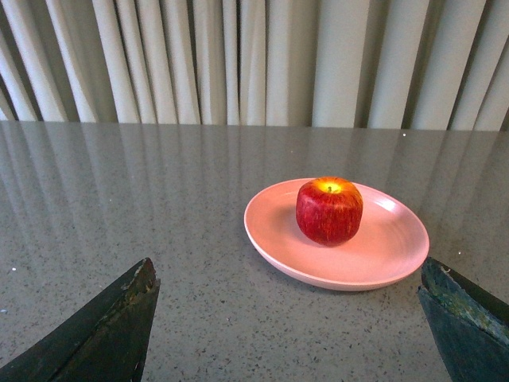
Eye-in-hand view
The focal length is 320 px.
Q1. If you read the photo like a line of English text, does the plate at <390, 247> come after or before the middle?
A1. after

Q2. Turn this picture through a half turn: is the plate at <390, 247> then on the right or left of it?
A2. left

